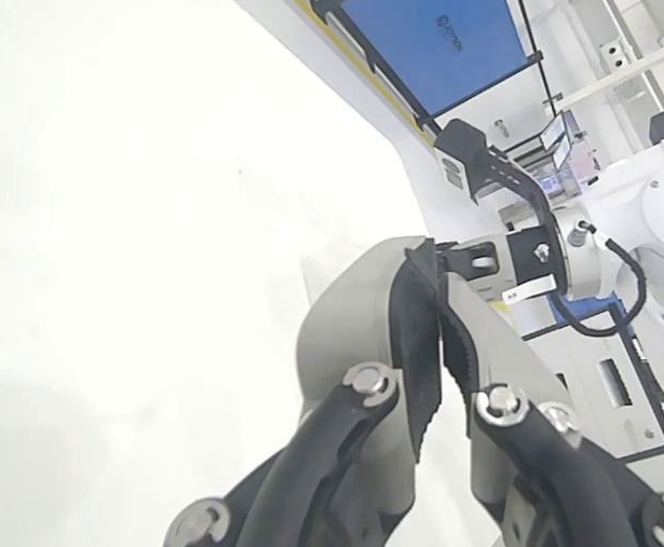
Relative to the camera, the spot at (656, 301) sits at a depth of 32 cm.
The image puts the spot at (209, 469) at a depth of 27 cm.
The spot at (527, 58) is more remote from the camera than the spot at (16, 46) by 277 cm.
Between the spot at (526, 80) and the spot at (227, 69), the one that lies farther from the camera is the spot at (526, 80).
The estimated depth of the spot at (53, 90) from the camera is 28 cm.
